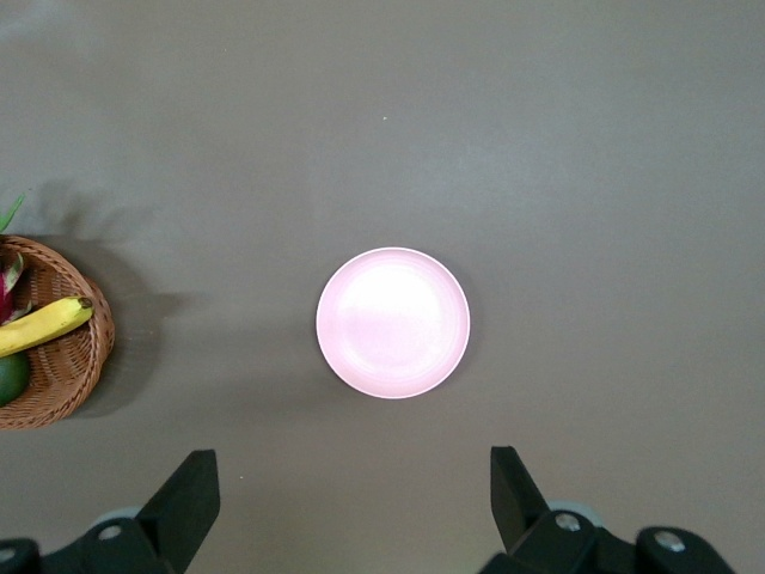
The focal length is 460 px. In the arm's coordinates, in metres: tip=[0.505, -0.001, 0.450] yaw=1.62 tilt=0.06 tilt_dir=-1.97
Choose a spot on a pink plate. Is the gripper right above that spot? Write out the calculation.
Pink plate: at (391, 316)
Spot straight below the gripper: (392, 303)
Gap right in the picture ≈ -0.002 m
Gap up in the picture ≈ -0.016 m
Picture right, in the arm's axes = (cos(yaw), sin(yaw)) = (cos(1.62), sin(1.62)) = (-0.049, 0.999)
Picture up, in the arm's axes = (-sin(yaw), cos(yaw)) = (-0.999, -0.049)
Move = gap right × picture right + gap up × picture up = -0.002 × (-0.049, 0.999) + (-0.016) × (-0.999, -0.049) = (0.016, -0.001) m
New position = tip + move = (0.505, -0.001) + (0.016, -0.001) = (0.521, -0.002) m
Distance to move = √(0.016² + (-0.001)²) = 0.016 m
Lined up (within 0.02 m)? 0.016 < 0.02, so yes
